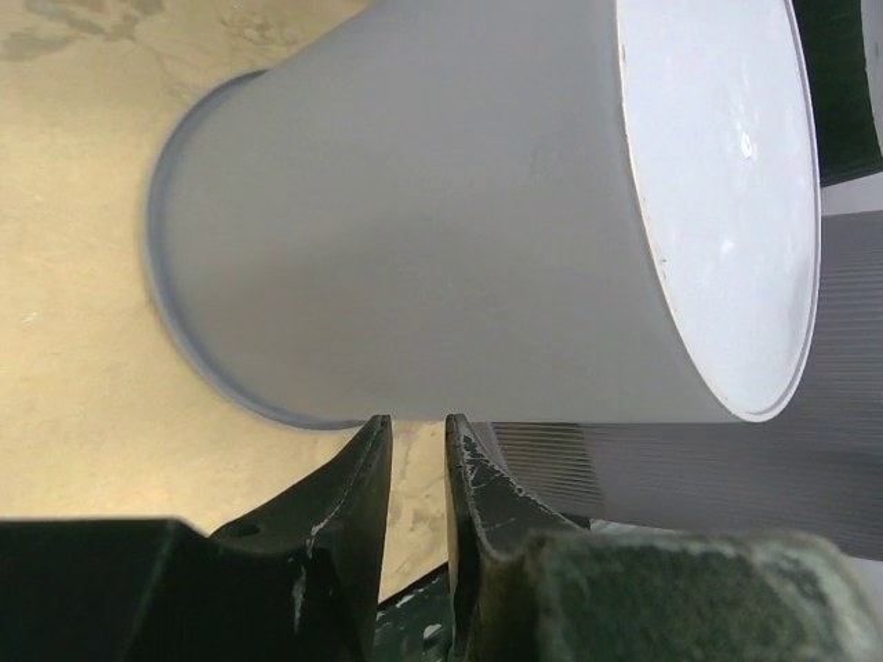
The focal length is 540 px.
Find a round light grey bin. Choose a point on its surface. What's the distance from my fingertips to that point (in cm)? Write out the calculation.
Where the fingertips would meet: pixel (418, 426), depth ~ 14.8 cm
Round light grey bin: pixel (491, 210), depth ~ 14.2 cm
Ahead = object depth - fingertip depth = 14.2 - 14.8 = -0.6 cm
Right of the fingertips ~ 2.0 cm
Down from the fingertips ~ -5.8 cm
Total distance = sqrt(ahead**2 + right**2 + down**2) = sqrt((-0.6)**2 + 2.0**2 + (-5.8)**2) = 6.2 cm
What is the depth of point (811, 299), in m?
0.224
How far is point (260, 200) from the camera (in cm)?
20.7
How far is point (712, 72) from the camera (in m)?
0.156
